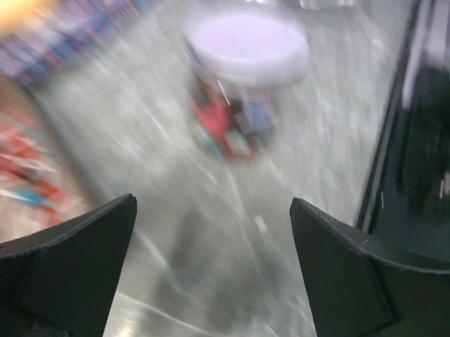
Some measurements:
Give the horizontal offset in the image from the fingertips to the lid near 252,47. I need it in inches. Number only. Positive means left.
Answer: -1.0
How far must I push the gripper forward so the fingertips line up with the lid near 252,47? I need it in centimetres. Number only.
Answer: 11.2
